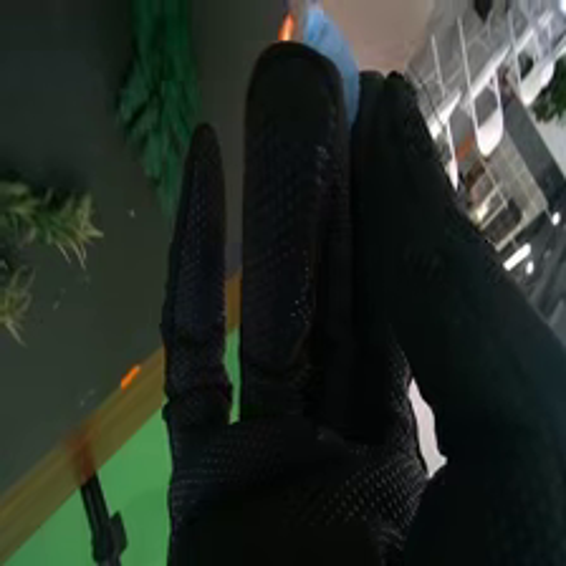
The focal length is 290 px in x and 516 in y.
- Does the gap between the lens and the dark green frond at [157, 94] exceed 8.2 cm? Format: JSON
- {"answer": true}
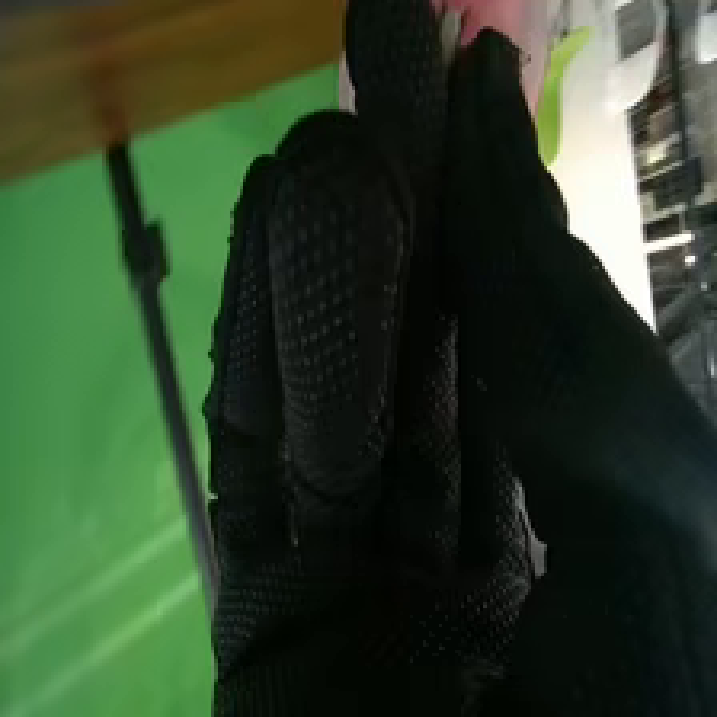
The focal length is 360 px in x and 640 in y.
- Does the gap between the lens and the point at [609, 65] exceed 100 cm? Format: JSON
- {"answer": true}
